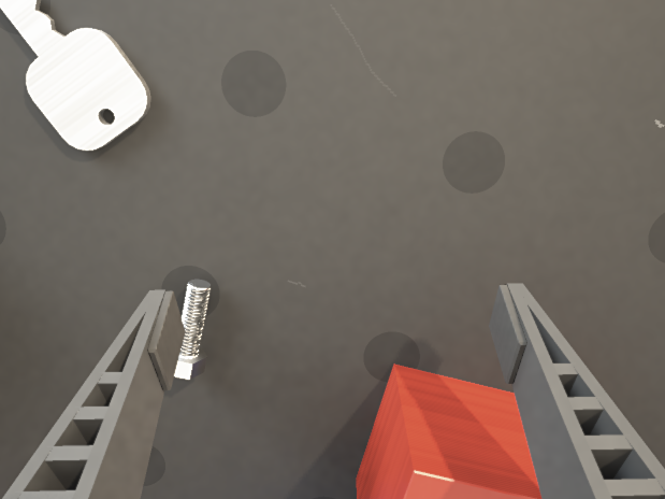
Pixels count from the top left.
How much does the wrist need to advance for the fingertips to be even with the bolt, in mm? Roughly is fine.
7 mm
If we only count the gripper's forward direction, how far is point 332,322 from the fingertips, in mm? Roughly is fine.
12 mm
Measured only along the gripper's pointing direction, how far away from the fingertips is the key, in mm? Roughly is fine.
37 mm
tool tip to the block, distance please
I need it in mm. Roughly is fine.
39 mm
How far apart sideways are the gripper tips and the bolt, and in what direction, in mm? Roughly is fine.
left: 37 mm
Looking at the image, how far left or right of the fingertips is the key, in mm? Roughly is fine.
left: 61 mm
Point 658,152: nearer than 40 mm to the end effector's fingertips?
no
